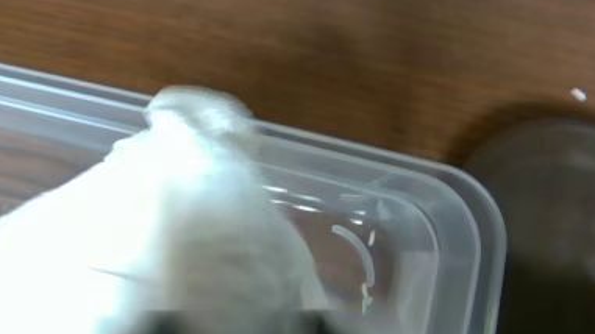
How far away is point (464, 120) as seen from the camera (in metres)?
0.248

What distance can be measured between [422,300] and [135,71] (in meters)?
0.177

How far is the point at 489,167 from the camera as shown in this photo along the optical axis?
0.240 m

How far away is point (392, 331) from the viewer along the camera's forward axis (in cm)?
22.6

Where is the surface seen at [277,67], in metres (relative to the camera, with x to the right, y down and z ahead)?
(-0.011, -0.050, 0.254)

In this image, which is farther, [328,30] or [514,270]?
[328,30]

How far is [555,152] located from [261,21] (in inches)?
5.97

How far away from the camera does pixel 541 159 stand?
0.790ft

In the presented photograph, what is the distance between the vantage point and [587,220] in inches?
9.30

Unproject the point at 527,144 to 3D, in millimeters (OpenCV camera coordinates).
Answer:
(103, -10, 243)

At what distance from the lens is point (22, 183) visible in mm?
241

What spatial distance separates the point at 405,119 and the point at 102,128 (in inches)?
5.82

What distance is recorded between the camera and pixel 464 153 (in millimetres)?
246

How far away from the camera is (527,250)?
0.234m

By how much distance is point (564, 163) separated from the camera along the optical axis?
24.1 cm

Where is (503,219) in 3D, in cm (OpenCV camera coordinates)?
(9.0, 2.3, 23.6)

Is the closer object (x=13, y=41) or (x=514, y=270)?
(x=514, y=270)

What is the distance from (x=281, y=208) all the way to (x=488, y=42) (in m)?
0.129

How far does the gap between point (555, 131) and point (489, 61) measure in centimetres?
4.4

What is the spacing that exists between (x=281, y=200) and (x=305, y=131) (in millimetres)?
35
